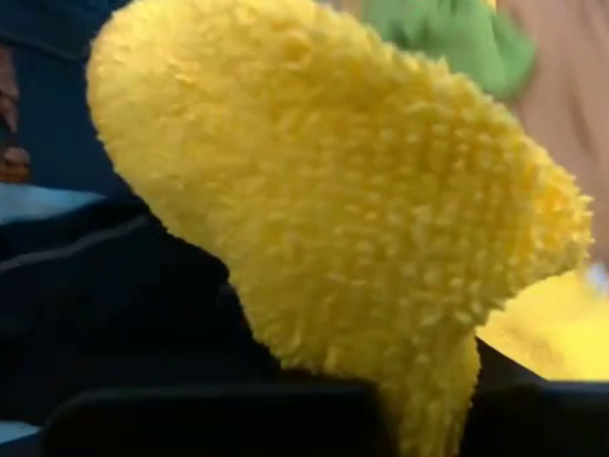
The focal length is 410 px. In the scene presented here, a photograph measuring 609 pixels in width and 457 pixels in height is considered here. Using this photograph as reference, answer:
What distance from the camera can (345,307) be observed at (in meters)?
0.064

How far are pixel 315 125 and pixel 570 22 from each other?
404 mm

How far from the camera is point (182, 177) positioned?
7.4cm

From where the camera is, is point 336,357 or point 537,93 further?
point 537,93

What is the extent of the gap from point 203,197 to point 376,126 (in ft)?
0.105

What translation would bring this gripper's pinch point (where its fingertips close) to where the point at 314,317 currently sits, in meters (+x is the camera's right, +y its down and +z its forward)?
(-0.021, -0.004, -0.041)

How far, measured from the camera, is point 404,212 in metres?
0.062

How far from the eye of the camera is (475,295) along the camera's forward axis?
2.36 inches

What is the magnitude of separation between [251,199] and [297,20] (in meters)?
0.029

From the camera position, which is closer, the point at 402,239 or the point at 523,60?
the point at 402,239

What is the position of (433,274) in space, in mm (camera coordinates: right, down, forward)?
(20, 7, 61)

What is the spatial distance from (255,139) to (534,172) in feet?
0.149

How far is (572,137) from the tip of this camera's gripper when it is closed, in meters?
0.333

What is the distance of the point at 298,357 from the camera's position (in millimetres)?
67

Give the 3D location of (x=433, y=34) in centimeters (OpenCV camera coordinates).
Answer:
(12.4, -18.6, 38.2)

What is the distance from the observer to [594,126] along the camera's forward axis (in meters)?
0.329

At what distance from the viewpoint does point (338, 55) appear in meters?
0.064

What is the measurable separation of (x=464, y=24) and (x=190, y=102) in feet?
1.225

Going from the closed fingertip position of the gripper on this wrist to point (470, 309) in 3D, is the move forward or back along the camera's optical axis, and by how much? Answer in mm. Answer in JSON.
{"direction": "back", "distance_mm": 47}

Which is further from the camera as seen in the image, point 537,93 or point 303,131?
point 537,93

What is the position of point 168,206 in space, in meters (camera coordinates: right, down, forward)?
(-0.025, -0.004, 0.078)

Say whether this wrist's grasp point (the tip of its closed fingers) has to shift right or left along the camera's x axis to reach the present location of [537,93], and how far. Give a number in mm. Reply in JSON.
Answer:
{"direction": "right", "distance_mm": 195}

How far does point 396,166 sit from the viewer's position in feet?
0.208

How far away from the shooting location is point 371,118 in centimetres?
6.4
